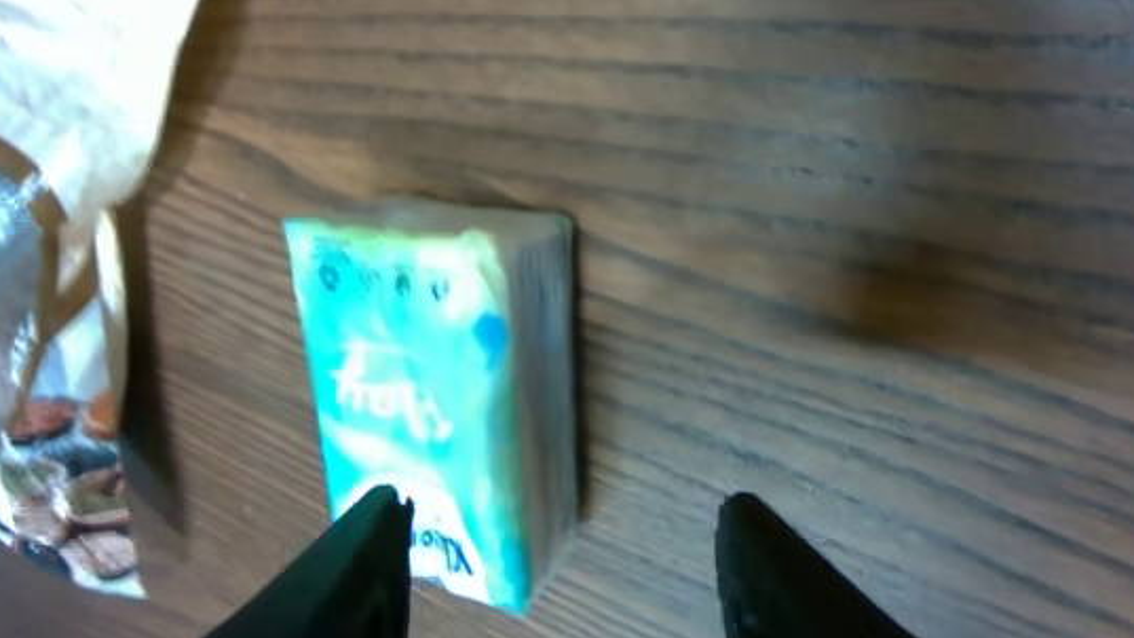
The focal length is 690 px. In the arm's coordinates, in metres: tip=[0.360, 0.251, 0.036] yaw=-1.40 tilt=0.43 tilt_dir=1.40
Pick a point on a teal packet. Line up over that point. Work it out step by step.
Teal packet: at (431, 284)
Spot straight below the gripper: (672, 396)
Offset right in the picture ≈ -0.034 m
Offset up in the picture ≈ 0.026 m
Picture right, in the arm's axes = (cos(yaw), sin(yaw)) = (cos(-1.40), sin(-1.40)) = (0.170, -0.985)
Picture up, in the arm's axes = (-sin(yaw), cos(yaw)) = (0.985, 0.170)
Move = offset right × picture right + offset up × picture up = -0.034 × (0.170, -0.985) + 0.026 × (0.985, 0.170) = (0.020, 0.038) m
Target = tip + move = (0.360, 0.251) + (0.020, 0.038) = (0.380, 0.289) m
Distance to move = √(0.020² + 0.038²) = 0.043 m
Lined up already (within 0.02 m)? 0.043 ≥ 0.02, so no
